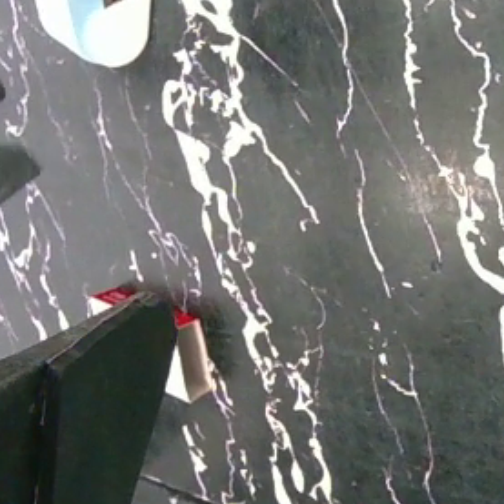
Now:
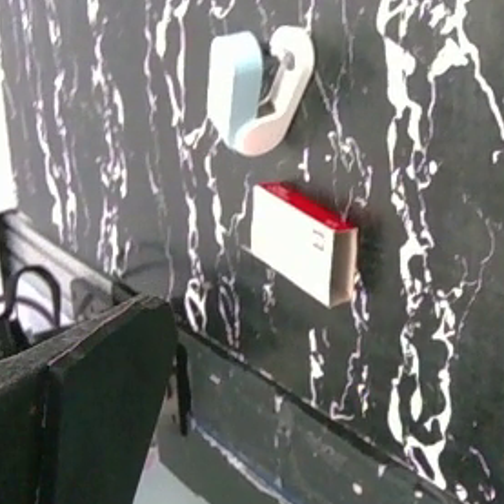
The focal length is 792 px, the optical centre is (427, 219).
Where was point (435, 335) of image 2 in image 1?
[296, 407]
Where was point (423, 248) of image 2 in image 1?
[262, 325]
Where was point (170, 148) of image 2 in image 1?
[3, 273]
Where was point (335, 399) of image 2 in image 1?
[224, 488]
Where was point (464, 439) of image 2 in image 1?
[349, 500]
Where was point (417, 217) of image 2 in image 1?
[250, 297]
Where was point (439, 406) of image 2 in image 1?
[318, 474]
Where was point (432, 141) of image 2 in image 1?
[243, 221]
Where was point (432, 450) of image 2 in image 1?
out of view
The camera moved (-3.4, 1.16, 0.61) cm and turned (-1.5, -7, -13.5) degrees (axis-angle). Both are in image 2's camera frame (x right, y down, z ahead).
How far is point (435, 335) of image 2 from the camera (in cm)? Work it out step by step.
In image 1: (296, 407)
Lens distortion: small
Corrected for the turn = (296, 407) rotated by (1.5, 7, 13.5) degrees = (357, 359)
Disparity in x = 357 - 435 = -78 px
Pixels from centre = 357 - 427 = -70 px
Depth = (focal length * move right - pixels from centre * move ahead) / disparity = (792 * (-3.4) - (-70) * 0.61) / (-78) = (-2692.8 - (-42.7)) / (-78) = -2650.1 / (-78) = 34.0 cm
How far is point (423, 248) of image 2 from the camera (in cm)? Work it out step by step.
In image 1: (262, 325)
Lens distortion: small
Corrected for the turn = (262, 325) rotated by (1.5, 7, 13.5) degrees = (343, 273)
Disparity in x = 343 - 423 = -80 px
Pixels from centre = 343 - 427 = -84 px
Depth = (focal length * move right - pixels from centre * move ahead) / disparity = (792 * (-3.4) - (-84) * 0.61) / (-80) = (-2692.8 - (-51.24)) / (-80) = -2641.56 / (-80) = 33.0 cm
